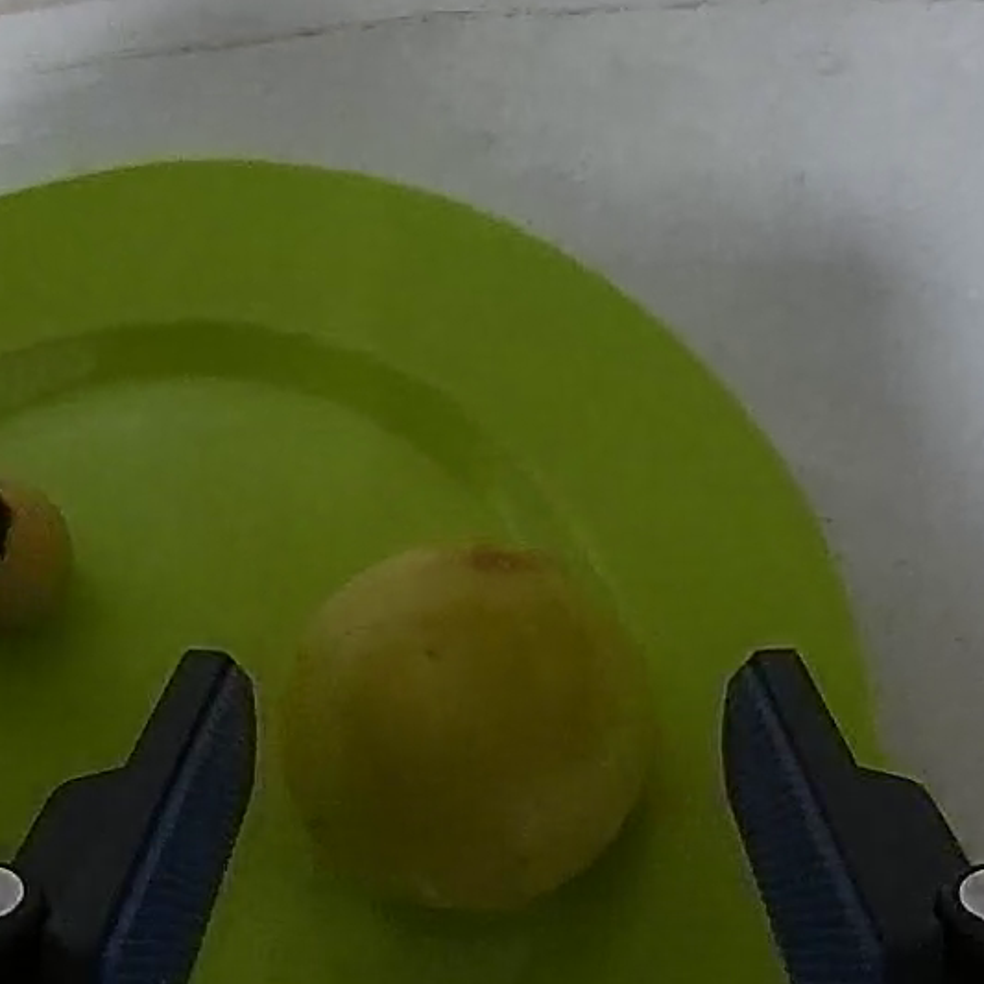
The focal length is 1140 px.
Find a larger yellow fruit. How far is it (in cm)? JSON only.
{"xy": [466, 726], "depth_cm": 12.9}
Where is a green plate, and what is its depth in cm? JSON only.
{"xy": [290, 283], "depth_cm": 20.9}
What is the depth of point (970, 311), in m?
0.229
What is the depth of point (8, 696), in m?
0.171
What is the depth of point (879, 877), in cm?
7.5
